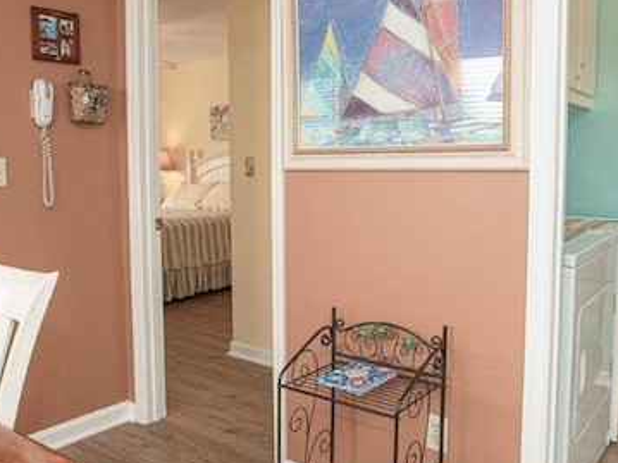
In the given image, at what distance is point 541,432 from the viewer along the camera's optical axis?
1760 mm

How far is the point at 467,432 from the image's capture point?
1.90 m

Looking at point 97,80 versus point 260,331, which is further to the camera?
point 260,331

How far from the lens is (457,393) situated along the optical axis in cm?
191

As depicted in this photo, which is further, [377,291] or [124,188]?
[124,188]

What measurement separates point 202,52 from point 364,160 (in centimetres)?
554

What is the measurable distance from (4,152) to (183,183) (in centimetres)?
503

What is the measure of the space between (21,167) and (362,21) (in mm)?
1464

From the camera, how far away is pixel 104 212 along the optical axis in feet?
9.26

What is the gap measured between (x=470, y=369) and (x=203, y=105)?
20.1ft

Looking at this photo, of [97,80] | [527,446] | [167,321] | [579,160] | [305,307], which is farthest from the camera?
[167,321]

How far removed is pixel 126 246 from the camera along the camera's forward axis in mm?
2882

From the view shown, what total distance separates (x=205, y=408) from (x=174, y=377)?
1.72ft

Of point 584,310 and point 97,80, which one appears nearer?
point 584,310

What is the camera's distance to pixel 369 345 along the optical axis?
208cm

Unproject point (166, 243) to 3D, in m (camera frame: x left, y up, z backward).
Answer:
(1.22, -0.10, -5.38)

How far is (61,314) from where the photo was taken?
106 inches

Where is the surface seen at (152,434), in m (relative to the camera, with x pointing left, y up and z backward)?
(0.70, -0.91, -2.80)

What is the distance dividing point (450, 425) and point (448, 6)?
1.25 meters

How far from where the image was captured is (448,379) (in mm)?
1928

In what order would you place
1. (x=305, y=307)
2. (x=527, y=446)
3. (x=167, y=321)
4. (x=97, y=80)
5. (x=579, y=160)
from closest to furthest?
(x=527, y=446)
(x=305, y=307)
(x=97, y=80)
(x=579, y=160)
(x=167, y=321)

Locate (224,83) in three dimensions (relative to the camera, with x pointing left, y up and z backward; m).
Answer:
(0.96, 1.69, -7.23)

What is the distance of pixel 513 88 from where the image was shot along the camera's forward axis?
5.67 feet
